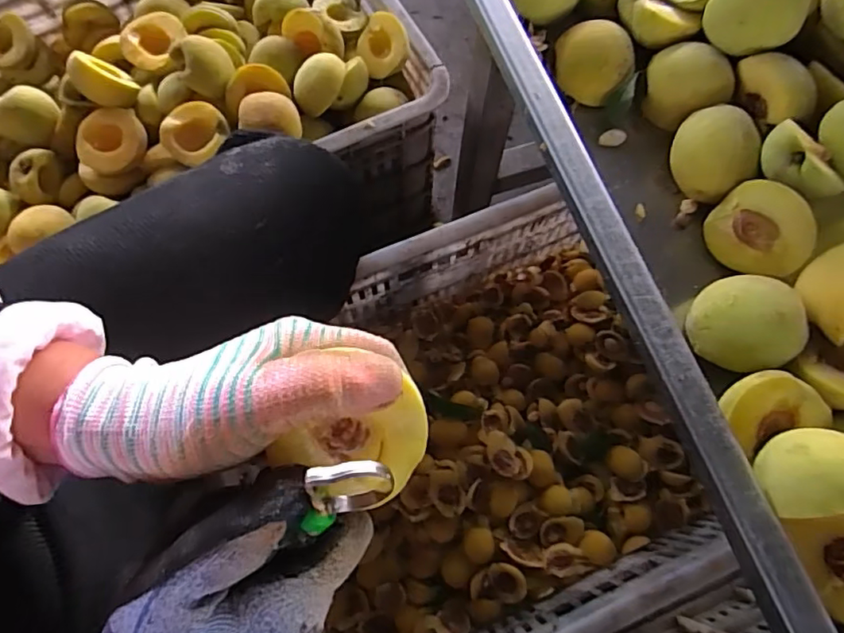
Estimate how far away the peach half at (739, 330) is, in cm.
33.9
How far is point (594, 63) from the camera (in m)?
0.406
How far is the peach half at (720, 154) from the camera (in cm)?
38.0
